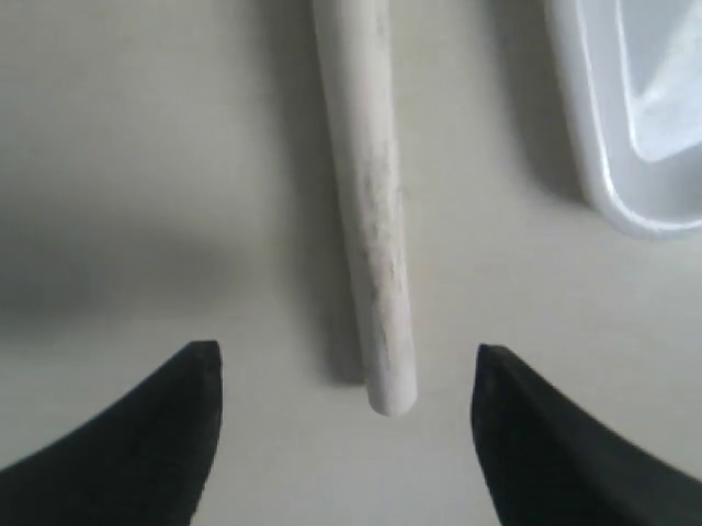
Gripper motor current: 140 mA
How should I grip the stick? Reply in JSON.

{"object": "stick", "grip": "close the fingers across its narrow width", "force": "gentle but firm", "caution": "avoid bumping the nearby container"}

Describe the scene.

A whitish stick with dark scuff marks and a rounded end lies on a plain greyish surface, with its other end out of view. Part of a pale, rounded-corner container shows at the upper right. Two dark gripper fingers reach in from the bottom corners.

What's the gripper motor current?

140 mA

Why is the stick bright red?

It isn't red; it's whitish.

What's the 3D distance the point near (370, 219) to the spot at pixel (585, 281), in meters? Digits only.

0.072

